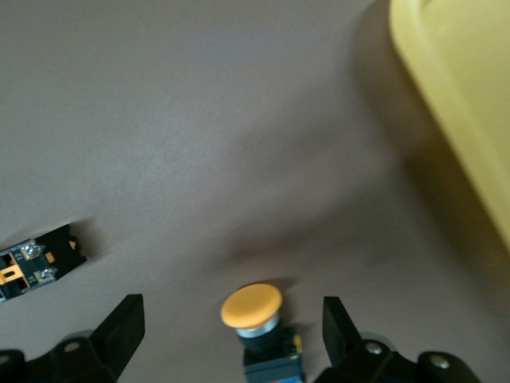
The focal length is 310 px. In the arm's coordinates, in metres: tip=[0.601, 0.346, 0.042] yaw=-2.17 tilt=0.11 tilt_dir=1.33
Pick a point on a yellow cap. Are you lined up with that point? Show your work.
Yellow cap: at (250, 307)
Going straight down, the gripper lands at: (247, 270)
Offset right in the picture ≈ 0.004 m
Offset up in the picture ≈ -0.015 m
Picture right, in the arm's axes = (cos(yaw), sin(yaw)) = (cos(-2.17), sin(-2.17)) = (-0.564, -0.826)
Picture up, in the arm's axes = (-sin(yaw), cos(yaw)) = (0.826, -0.564)
Move = offset right × picture right + offset up × picture up = 0.004 × (-0.564, -0.826) + (-0.015) × (0.826, -0.564) = (-0.015, 0.005) m
Goal = tip + move = (0.601, 0.346) + (-0.015, 0.005) = (0.586, 0.351) m
Length of the move = √((-0.015)² + 0.005²) = 0.016 m
Lined up (within 0.02 m)? 0.016 < 0.02, so yes
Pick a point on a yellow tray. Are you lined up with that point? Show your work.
Yellow tray: at (452, 43)
Going straight down, the gripper lands at: (247, 270)
Offset right in the picture ≈ 0.120 m
Offset up in the picture ≈ 0.140 m
Picture right, in the arm's axes = (cos(yaw), sin(yaw)) = (cos(-2.17), sin(-2.17)) = (-0.564, -0.826)
Picture up, in the arm's axes = (-sin(yaw), cos(yaw)) = (0.826, -0.564)
Move = offset right × picture right + offset up × picture up = 0.120 × (-0.564, -0.826) + 0.140 × (0.826, -0.564) = (0.048, -0.178) m
Goal = tip + move = (0.601, 0.346) + (0.048, -0.178) = (0.649, 0.168) m
Length of the move = √(0.048² + (-0.178)²) = 0.184 m
Lined up (within 0.02 m)? 0.184 ≥ 0.02, so no
